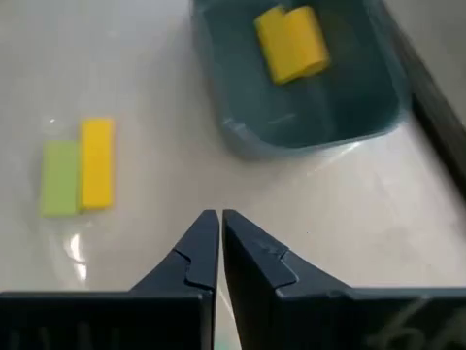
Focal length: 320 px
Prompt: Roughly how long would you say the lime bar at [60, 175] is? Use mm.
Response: 63 mm

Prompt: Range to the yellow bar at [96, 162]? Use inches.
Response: 10.6 in

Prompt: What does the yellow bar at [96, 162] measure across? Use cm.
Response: 2.9 cm

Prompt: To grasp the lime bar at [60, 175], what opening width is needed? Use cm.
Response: 2.9 cm

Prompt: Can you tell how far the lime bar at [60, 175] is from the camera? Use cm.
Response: 26.2 cm

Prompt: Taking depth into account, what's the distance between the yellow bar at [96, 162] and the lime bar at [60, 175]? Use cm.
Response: 3.1 cm

